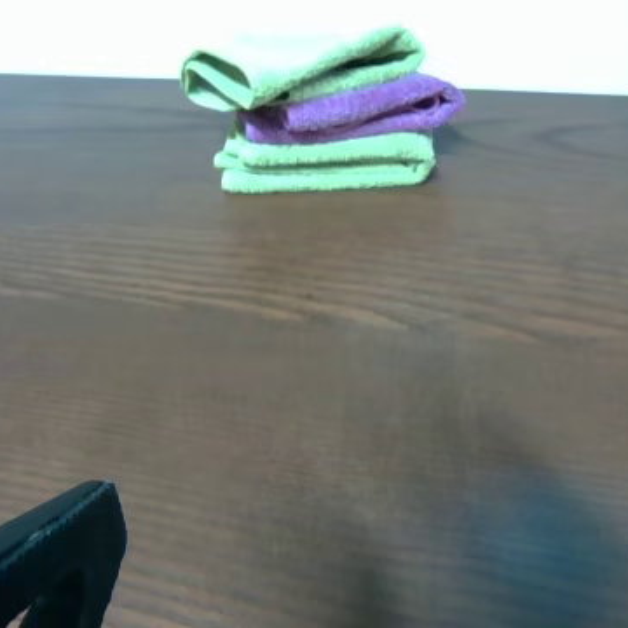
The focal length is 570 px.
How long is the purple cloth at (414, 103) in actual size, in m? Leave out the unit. 0.16
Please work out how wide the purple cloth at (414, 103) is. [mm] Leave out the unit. 32
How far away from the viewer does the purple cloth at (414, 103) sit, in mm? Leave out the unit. 419
